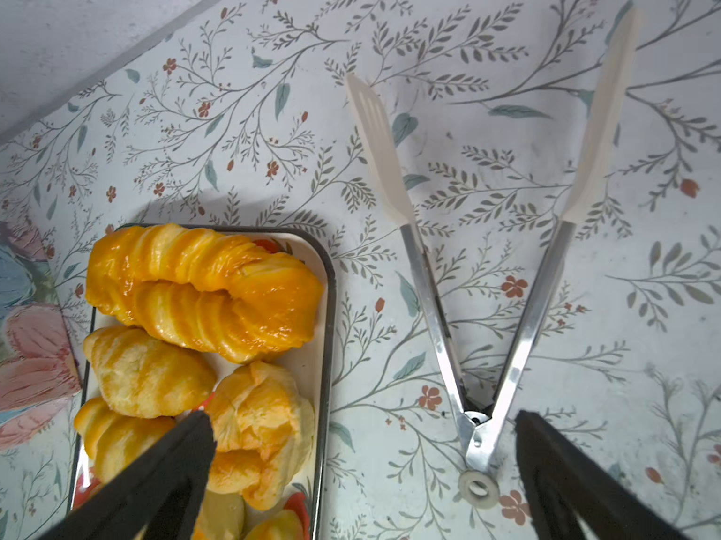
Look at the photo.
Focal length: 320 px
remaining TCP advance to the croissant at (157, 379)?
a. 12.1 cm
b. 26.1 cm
a. 12.1 cm
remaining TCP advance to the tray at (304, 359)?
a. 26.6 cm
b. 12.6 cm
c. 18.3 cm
b. 12.6 cm
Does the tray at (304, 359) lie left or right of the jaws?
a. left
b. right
a. left
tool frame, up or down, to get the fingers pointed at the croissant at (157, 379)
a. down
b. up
a. down
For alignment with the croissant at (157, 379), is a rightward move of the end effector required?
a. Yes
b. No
b. No
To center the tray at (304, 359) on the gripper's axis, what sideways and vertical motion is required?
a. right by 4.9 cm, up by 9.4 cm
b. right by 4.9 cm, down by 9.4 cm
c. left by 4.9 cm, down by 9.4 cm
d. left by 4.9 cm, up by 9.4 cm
c. left by 4.9 cm, down by 9.4 cm
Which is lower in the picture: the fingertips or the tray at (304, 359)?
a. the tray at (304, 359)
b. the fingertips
b. the fingertips
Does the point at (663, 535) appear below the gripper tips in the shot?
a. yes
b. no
a. yes
